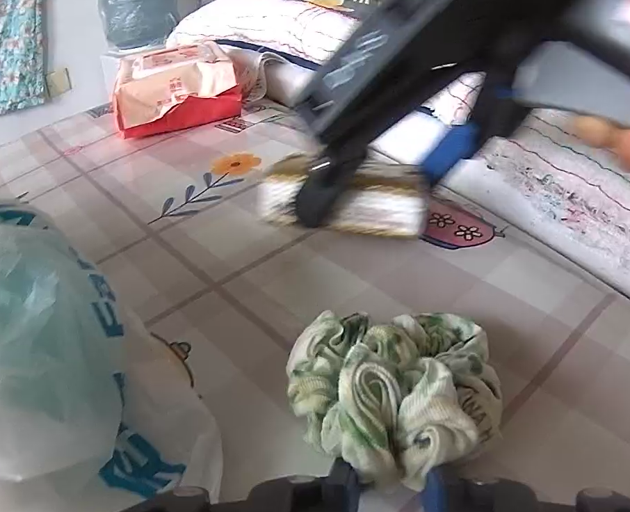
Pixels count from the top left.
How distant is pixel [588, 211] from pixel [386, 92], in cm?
16.8 centimetres.
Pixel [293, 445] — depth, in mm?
191 millimetres.
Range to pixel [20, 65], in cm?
154.6 centimetres.
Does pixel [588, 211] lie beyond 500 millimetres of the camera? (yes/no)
No.
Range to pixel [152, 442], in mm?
177 millimetres.
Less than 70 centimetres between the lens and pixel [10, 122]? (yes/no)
No.
